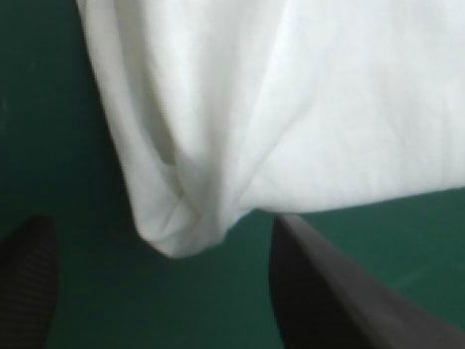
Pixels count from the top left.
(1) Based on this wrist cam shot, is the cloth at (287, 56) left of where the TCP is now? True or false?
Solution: false
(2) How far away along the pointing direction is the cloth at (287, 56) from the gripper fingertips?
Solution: 0.014 metres
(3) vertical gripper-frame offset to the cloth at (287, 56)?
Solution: up by 0.045 metres
